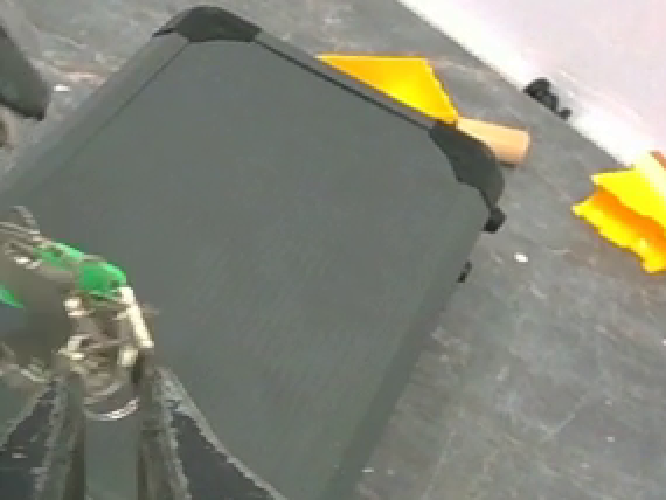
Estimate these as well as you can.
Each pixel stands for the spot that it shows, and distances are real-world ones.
Input: Between point (x=393, y=498) and point (x=396, y=379), what's the distance? A rough figure will do.
Output: Approx. 0.10 meters
Input: Measure point (x=309, y=195) to point (x=657, y=276), straight line. A rough figure will do.
Output: Approx. 0.29 meters
Input: Which one is farther, camera-wise: point (x=657, y=276) or point (x=199, y=241)?
Output: Point (x=657, y=276)
